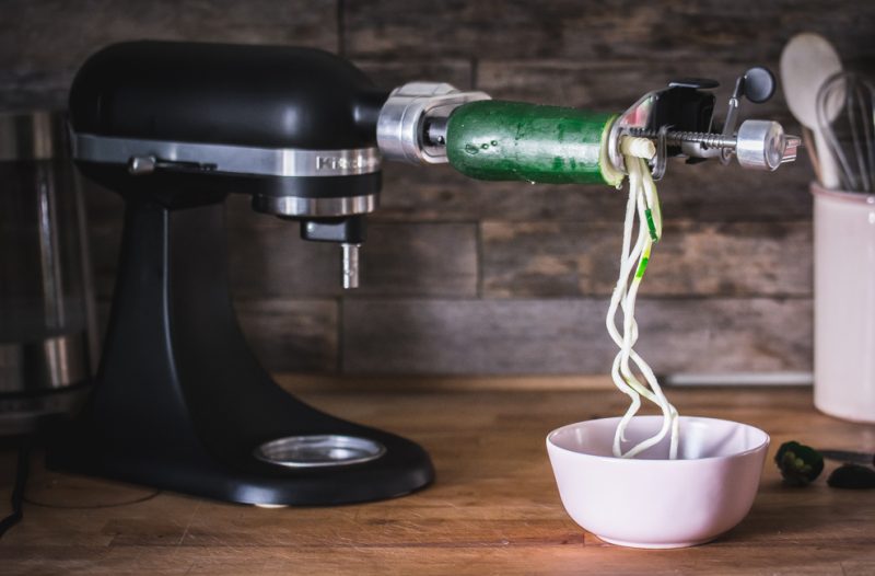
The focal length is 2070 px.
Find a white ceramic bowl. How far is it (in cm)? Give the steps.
Location: (658, 480)
Edges: (556, 482), (759, 477)
Size in pixels = √((759 − 556)² + (482 − 477)²) = 203 px
Physical size ≈ 14.0 cm
Depth = focal length × physical size / size in pixels = 2070 × 14.0 / 203 = 142.8 cm
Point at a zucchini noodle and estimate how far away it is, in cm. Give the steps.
Location: (626, 302)
Edges: (632, 138), (639, 451)
Size in pixels = √((639 − 632)² + (451 − 138)²) = 313 px
Physical size ≈ 21.8 cm
Depth = focal length × physical size / size in pixels = 2070 × 21.8 / 313 = 144.2 cm
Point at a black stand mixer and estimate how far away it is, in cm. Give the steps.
Location: (179, 255)
Edges: (97, 474), (409, 85)
Size in pixels = √((409 − 97)² + (474 − 85)²) = 499 px
Physical size ≈ 38.7 cm
Depth = focal length × physical size / size in pixels = 2070 × 38.7 / 499 = 160.5 cm
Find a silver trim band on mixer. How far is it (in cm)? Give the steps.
Location: (224, 157)
Edges: (73, 150), (380, 165)
Size in pixels = √((380 − 73)² + (165 − 150)²) = 307 px
Physical size ≈ 23.3 cm
Depth = focal length × physical size / size in pixels = 2070 × 23.3 / 307 = 157.1 cm
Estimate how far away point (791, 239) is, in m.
1.953
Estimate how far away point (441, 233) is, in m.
1.964
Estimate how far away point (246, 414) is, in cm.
166.8
